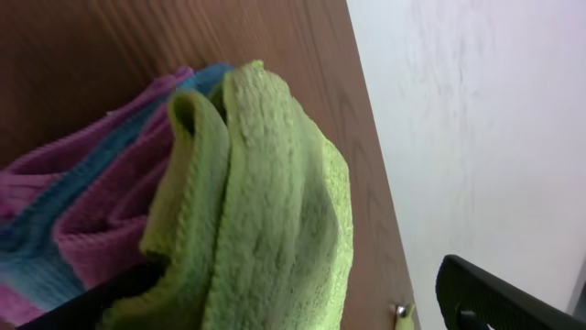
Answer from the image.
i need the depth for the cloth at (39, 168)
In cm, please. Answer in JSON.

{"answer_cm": 13.0}

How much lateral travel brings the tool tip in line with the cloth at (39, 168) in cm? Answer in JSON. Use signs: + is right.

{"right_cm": -11.2}

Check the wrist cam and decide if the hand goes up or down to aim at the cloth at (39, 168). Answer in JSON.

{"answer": "up"}

